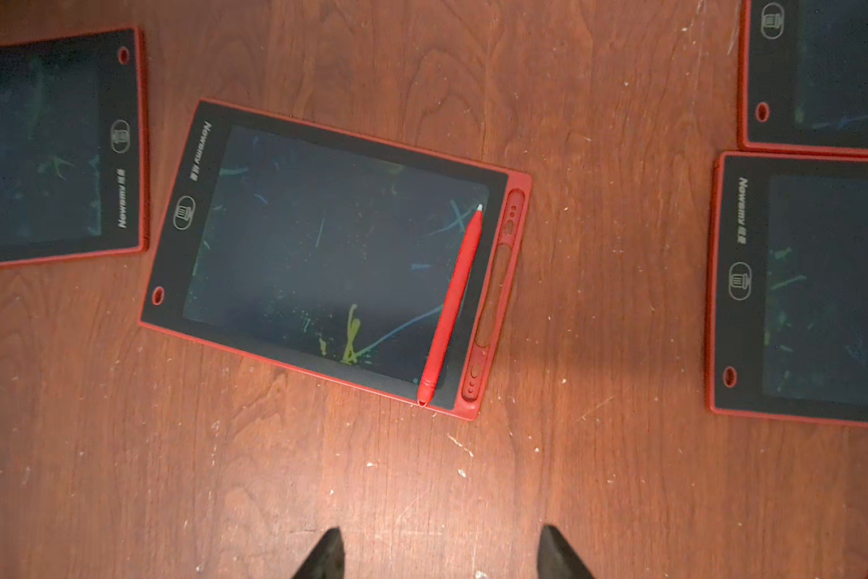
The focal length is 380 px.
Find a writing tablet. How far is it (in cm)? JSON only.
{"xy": [324, 247], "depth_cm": 23.8}
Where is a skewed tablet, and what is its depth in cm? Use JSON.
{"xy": [18, 148], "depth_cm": 24.5}
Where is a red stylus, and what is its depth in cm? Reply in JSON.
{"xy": [452, 306], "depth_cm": 23.2}
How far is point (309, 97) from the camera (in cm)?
24.4
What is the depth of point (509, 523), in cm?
22.6
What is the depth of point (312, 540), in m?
0.229
